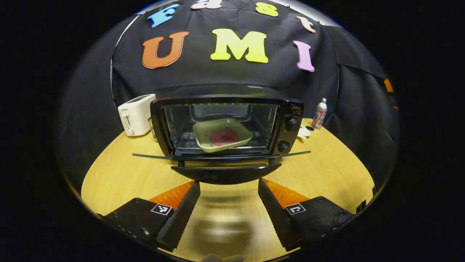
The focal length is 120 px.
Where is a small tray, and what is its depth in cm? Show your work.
Pixel: (204, 127)
Endpoints: (196, 139), (245, 127)
Size in the image = sqrt((245 - 196)^2 + (139 - 127)^2) = 50 px
Physical size: about 14.0 cm
Distance from the camera = focal length * physical size / size in the image = 120 * 14.0 / 50 = 33.6 cm
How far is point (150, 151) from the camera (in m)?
0.311
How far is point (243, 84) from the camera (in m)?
0.605
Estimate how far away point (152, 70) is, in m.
0.464
